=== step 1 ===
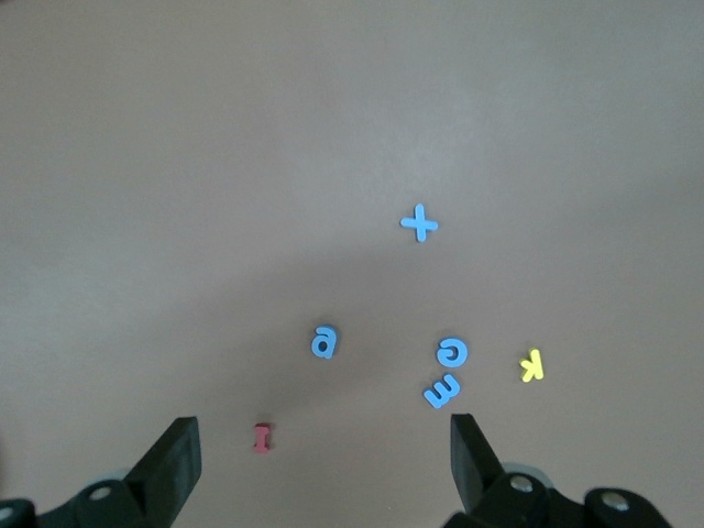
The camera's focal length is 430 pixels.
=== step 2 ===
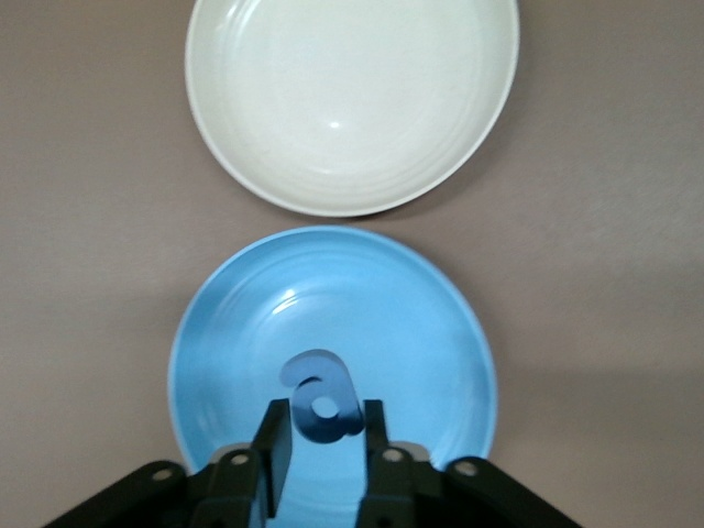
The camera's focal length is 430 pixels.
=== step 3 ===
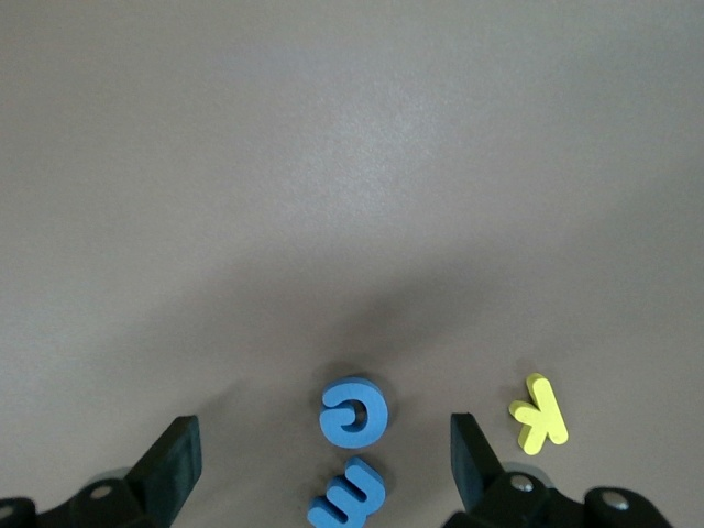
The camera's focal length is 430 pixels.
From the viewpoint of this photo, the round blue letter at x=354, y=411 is 19.7 cm away.
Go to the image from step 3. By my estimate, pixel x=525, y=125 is 18.9 cm from the camera.
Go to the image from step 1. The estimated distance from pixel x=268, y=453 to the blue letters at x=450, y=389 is 21.5 cm.
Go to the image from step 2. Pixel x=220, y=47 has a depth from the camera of 28.3 cm.
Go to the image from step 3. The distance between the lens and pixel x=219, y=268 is 19.3 cm.
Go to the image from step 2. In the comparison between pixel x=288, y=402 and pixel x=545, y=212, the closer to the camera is pixel x=288, y=402.
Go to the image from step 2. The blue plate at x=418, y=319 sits 26.2 cm from the camera.
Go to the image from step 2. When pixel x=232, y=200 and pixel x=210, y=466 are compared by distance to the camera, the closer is pixel x=210, y=466.
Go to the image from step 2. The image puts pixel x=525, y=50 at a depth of 25.4 cm.
